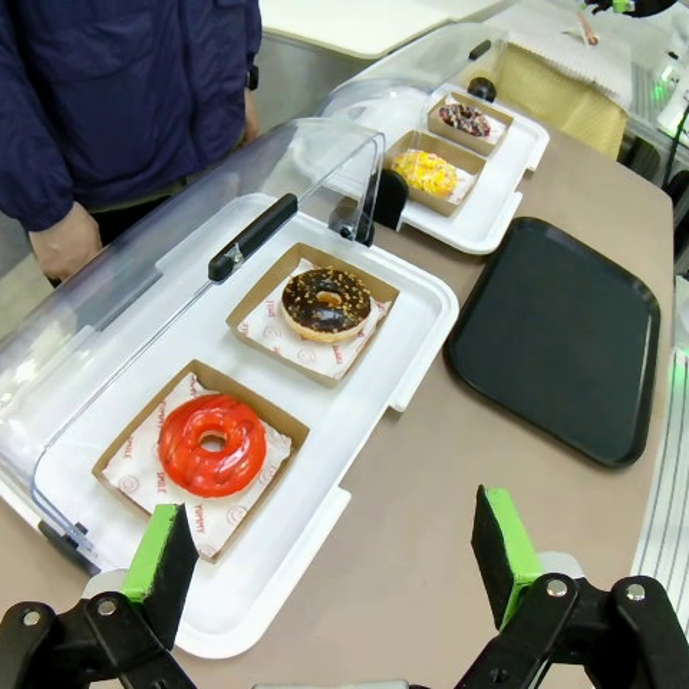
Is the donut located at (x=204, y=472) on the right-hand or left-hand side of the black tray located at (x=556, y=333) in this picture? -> Left
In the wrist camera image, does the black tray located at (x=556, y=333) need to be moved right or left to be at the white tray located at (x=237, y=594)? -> Left
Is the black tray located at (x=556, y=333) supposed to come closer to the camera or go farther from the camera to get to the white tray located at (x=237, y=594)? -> Closer
